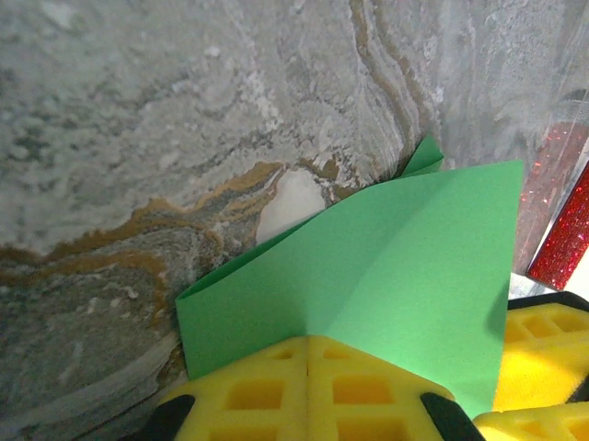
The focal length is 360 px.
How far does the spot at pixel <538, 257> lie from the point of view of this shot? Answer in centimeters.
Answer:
40.6 centimeters
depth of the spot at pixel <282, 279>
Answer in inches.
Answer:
3.0 inches
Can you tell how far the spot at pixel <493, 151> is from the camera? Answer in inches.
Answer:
6.0 inches
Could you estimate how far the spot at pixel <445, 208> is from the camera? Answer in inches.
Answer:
3.9 inches
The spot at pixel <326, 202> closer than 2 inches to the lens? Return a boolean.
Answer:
false
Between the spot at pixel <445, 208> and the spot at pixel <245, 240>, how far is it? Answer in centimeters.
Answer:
6.1 centimeters
